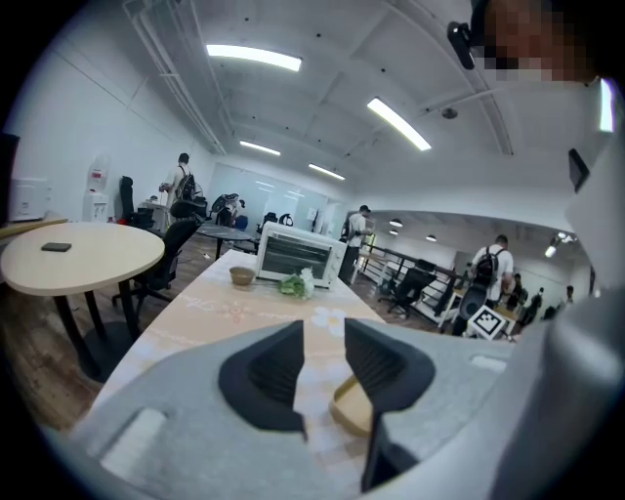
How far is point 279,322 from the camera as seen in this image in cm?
43.0

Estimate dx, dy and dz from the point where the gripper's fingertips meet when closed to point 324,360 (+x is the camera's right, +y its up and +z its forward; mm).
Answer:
(4, -238, 214)

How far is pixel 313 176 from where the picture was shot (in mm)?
5150

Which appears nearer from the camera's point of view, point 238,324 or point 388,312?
point 238,324

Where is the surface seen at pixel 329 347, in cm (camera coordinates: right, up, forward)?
(2.7, -28.8, 37.8)

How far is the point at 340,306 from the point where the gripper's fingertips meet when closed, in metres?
0.59

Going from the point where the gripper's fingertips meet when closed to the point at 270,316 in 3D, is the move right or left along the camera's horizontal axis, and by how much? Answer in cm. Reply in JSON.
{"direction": "left", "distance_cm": 16.8}

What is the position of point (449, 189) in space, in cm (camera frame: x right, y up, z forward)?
(281.3, 125.3, 247.5)

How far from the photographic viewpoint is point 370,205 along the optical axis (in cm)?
484.8

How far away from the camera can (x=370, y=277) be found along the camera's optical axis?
416.6 centimetres

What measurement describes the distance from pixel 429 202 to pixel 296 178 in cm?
422.8

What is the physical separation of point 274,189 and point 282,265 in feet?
15.96

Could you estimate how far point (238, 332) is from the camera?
1.090ft

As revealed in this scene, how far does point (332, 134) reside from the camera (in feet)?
11.62

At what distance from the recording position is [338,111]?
259.7 centimetres

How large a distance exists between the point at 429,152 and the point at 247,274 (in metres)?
4.53

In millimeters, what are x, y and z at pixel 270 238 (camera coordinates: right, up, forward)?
(-221, 39, 646)

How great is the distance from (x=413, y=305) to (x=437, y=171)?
315.9 cm

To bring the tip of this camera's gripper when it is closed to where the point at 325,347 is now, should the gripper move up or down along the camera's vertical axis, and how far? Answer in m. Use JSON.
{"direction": "down", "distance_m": 0.233}

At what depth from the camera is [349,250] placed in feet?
10.38

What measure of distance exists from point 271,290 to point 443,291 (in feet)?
11.36

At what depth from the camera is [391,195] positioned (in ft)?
13.38

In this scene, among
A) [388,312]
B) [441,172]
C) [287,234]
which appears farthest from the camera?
[441,172]

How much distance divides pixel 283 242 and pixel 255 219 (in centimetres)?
477.9

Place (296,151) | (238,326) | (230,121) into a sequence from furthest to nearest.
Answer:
1. (296,151)
2. (230,121)
3. (238,326)

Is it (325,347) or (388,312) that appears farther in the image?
(388,312)

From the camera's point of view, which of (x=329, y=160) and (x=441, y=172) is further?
(x=329, y=160)
